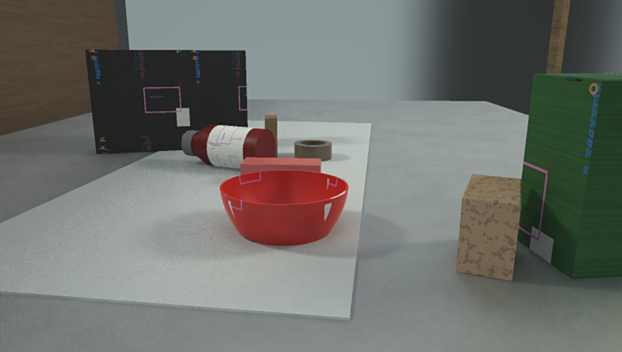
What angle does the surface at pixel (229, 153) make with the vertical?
approximately 5°

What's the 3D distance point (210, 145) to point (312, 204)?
approximately 25 centimeters

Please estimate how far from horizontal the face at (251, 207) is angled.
approximately 84°

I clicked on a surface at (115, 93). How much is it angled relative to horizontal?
approximately 90°

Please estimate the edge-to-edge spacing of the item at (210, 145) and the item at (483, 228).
approximately 24 centimeters

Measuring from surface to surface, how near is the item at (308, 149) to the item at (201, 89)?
approximately 9 centimeters

